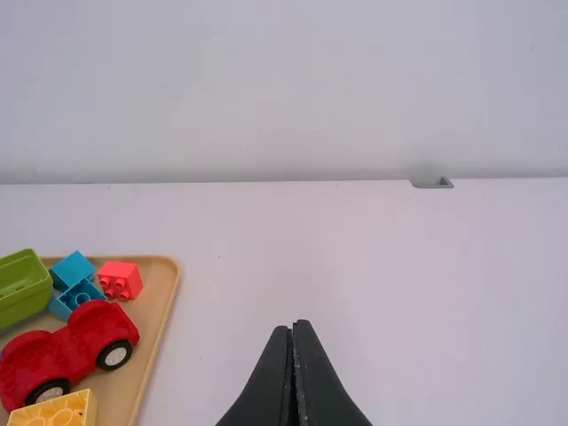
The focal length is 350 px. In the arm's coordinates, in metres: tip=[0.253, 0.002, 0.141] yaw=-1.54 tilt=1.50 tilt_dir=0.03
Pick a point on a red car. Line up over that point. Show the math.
Red car: pixel (75, 348)
Going straight down, the gripper lands: below the image
Gap right in the image ≈ -0.171 m
Gap up in the image ≈ 0.116 m
Image right, in the arm's axes = (cos(yaw), sin(yaw)) = (cos(-1.54), sin(-1.54)) = (0.031, -1.000)
Image up, in the arm's axes = (-sin(yaw), cos(yaw)) = (1.000, 0.031)
Move = gap right * image right + gap up * image up = -0.171 * (0.031, -1.000) + 0.116 * (1.000, 0.031) = (0.111, 0.175) m
New position = tip + move = (0.253, 0.002) + (0.111, 0.175) = (0.364, 0.177) m
Distance to move = sqrt(0.111^2 + 0.175^2) = 0.207 m
Lined up before the move (within 0.02 m)? 0.207 >= 0.02, so no
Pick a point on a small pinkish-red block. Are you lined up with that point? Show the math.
Small pinkish-red block: pixel (119, 280)
Going straight down, the gripper lands: below the image
Gap right in the image ≈ -0.166 m
Gap up in the image ≈ 0.189 m
Image right, in the arm's axes = (cos(yaw), sin(yaw)) = (cos(-1.54), sin(-1.54)) = (0.031, -1.000)
Image up, in the arm's axes = (-sin(yaw), cos(yaw)) = (1.000, 0.031)
Move = gap right * image right + gap up * image up = -0.166 * (0.031, -1.000) + 0.189 * (1.000, 0.031) = (0.184, 0.172) m
New position = tip + move = (0.253, 0.002) + (0.184, 0.172) = (0.437, 0.174) m
Distance to move = sqrt(0.184^2 + 0.172^2) = 0.252 m
Lined up (within 0.02 m)? 0.252 >= 0.02, so no
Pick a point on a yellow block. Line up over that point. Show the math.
Yellow block: pixel (53, 412)
Going straight down, the gripper lands: below the image
Gap right in the image ≈ -0.164 m
Gap up in the image ≈ 0.071 m
Image right, in the arm's axes = (cos(yaw), sin(yaw)) = (cos(-1.54), sin(-1.54)) = (0.031, -1.000)
Image up, in the arm's axes = (-sin(yaw), cos(yaw)) = (1.000, 0.031)
Move = gap right * image right + gap up * image up = -0.164 * (0.031, -1.000) + 0.071 * (1.000, 0.031) = (0.066, 0.166) m
New position = tip + move = (0.253, 0.002) + (0.066, 0.166) = (0.319, 0.168) m
Distance to move = sqrt(0.066^2 + 0.166^2) = 0.179 m
Lined up before the move (within 0.02 m)? 0.179 >= 0.02, so no
